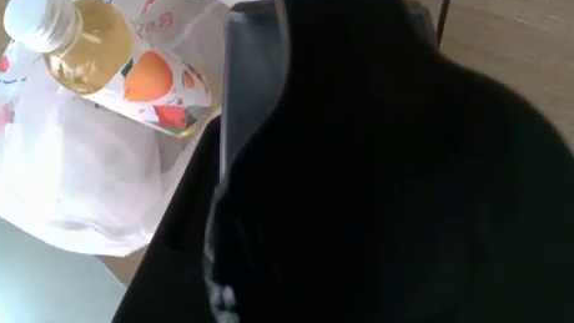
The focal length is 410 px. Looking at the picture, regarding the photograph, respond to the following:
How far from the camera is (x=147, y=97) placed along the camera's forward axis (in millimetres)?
289

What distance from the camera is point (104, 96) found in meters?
0.27

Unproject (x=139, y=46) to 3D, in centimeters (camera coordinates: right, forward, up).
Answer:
(-10.0, 26.8, 7.8)

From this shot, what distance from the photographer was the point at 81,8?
0.804 feet

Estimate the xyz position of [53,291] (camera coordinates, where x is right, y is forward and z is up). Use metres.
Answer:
(-0.830, 1.410, -0.460)

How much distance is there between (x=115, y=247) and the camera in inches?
12.22

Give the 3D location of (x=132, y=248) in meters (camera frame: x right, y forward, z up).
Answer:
(-0.121, 0.315, -0.068)

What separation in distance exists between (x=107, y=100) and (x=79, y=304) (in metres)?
1.34

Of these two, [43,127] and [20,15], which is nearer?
[20,15]

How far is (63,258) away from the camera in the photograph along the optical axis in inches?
56.22

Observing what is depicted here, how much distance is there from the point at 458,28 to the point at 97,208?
325 mm

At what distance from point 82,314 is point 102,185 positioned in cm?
123.0

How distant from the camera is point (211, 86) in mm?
360

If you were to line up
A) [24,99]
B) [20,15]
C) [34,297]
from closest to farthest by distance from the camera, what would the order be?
[20,15], [24,99], [34,297]

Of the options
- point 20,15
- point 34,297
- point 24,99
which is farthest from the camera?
point 34,297

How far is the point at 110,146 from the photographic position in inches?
14.21

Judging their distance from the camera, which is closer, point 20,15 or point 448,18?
point 20,15

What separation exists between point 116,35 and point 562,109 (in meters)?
0.30

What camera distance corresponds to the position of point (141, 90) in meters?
0.28

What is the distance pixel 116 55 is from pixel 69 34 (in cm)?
3.0

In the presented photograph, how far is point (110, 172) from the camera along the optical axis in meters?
0.36

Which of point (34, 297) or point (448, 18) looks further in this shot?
point (34, 297)

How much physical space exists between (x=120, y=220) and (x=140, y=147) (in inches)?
2.98
